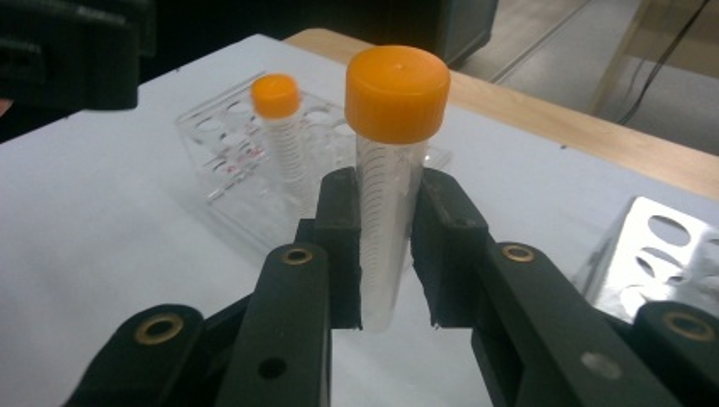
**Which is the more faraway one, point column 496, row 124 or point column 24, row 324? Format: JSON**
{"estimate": "point column 496, row 124"}

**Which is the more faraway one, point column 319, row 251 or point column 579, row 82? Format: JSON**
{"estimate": "point column 579, row 82"}

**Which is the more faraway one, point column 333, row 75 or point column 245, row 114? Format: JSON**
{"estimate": "point column 333, row 75"}

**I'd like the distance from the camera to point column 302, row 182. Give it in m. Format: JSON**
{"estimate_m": 0.196}

